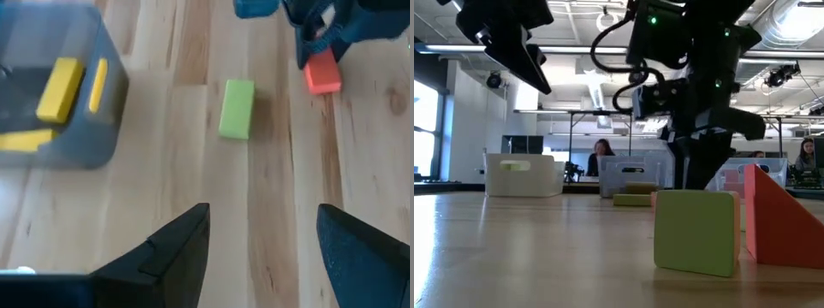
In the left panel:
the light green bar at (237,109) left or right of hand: left
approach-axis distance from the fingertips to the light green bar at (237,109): 0.20 m
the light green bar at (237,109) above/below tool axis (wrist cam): 0.01 m up
